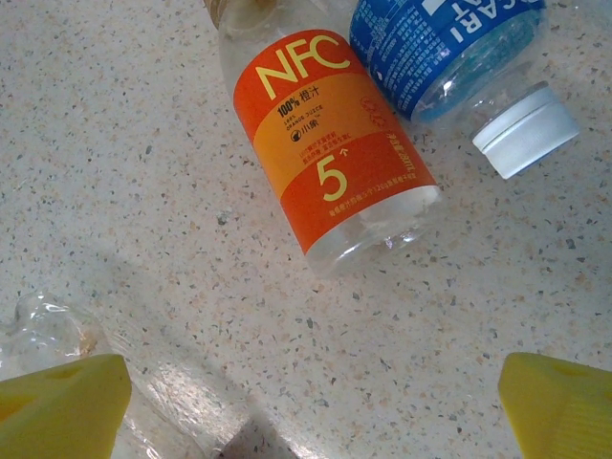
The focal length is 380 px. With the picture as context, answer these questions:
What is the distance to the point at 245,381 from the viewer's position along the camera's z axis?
0.623 feet

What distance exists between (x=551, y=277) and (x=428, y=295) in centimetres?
5.3

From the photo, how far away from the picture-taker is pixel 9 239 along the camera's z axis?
23.3 cm

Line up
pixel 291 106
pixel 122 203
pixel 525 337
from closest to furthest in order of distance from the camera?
pixel 291 106
pixel 525 337
pixel 122 203

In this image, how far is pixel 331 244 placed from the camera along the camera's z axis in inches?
5.08

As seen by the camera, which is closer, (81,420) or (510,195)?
(81,420)

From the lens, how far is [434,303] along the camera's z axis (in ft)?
0.570

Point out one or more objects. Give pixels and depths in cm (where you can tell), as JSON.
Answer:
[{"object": "crushed clear bottle", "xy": [38, 335]}, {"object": "orange NFC bottle", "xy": [334, 153], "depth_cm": 12.9}, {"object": "blue-labelled bottle", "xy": [440, 43], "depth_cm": 12.8}]

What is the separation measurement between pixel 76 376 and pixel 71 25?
254 millimetres

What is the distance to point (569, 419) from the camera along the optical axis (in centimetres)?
7.0

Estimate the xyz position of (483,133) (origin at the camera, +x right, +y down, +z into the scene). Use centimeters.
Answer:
(6.5, -3.7, 13.7)

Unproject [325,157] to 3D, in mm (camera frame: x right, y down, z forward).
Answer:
(6, -26, 129)

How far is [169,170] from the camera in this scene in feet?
0.696

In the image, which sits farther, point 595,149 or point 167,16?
point 167,16

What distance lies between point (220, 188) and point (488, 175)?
0.444 feet

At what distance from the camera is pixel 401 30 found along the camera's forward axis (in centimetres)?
13.5

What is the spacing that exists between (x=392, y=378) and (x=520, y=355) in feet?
0.321

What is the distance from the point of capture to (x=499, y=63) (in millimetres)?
131
